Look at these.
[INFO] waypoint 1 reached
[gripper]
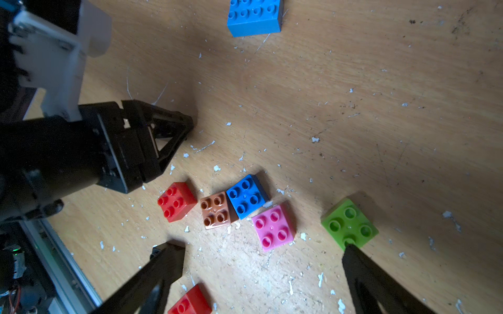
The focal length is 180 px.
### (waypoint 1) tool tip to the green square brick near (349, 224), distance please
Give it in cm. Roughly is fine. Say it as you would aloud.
Nine centimetres

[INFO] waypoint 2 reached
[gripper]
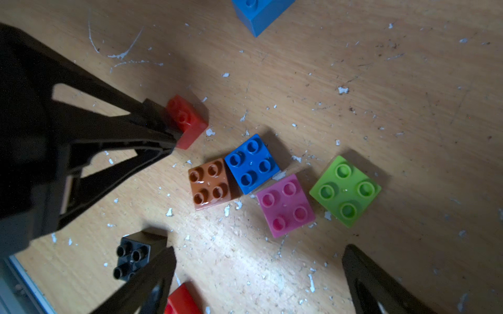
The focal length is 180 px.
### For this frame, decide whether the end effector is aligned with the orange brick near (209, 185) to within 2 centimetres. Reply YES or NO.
NO

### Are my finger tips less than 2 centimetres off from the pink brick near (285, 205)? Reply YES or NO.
NO

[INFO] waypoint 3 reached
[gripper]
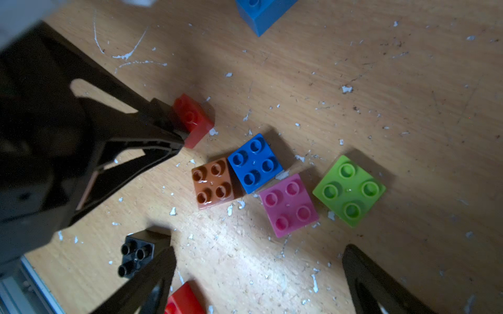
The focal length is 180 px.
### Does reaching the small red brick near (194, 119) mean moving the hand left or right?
Left

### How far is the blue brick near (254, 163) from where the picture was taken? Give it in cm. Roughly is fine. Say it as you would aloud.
Thirteen centimetres

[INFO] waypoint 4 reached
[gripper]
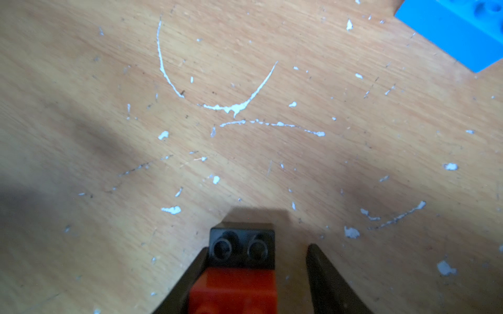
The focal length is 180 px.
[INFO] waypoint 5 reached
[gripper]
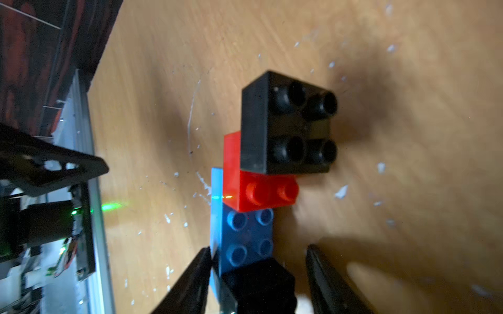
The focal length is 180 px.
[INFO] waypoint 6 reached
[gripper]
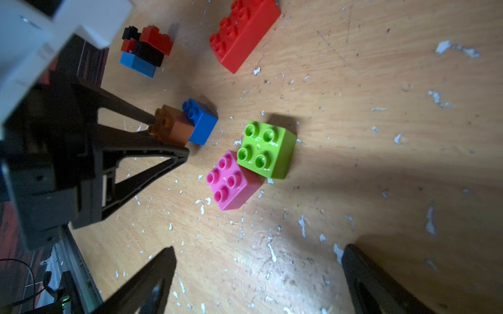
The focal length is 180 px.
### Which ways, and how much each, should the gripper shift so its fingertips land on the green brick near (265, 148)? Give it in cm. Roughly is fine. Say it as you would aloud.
One centimetre to the right, four centimetres up, four centimetres forward

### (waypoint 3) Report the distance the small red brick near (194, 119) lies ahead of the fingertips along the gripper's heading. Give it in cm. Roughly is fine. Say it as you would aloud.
Eight centimetres

